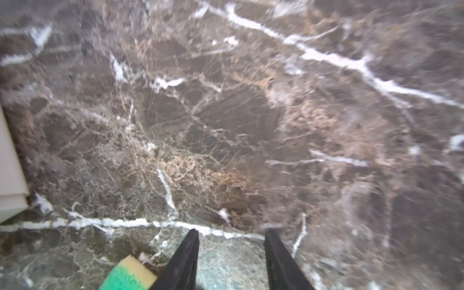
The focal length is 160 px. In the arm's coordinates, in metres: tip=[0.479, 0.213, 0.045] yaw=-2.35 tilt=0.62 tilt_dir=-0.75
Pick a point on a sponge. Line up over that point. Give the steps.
Sponge: at (129, 276)
Spot straight below the gripper: (232, 220)
Gap right in the picture ≈ -0.074 m
Gap up in the picture ≈ -0.034 m
Picture right, in the arm's axes = (cos(yaw), sin(yaw)) = (cos(-2.35), sin(-2.35)) = (-0.703, -0.711)
Picture up, in the arm's axes = (-sin(yaw), cos(yaw)) = (0.711, -0.703)
Move = gap right × picture right + gap up × picture up = -0.074 × (-0.703, -0.711) + (-0.034) × (0.711, -0.703) = (0.028, 0.077) m
Goal = tip + move = (0.479, 0.213) + (0.028, 0.077) = (0.507, 0.290) m
Length of the move = √(0.028² + 0.077²) = 0.082 m
Lined up to begin with (within 0.02 m)? 0.082 ≥ 0.02, so no
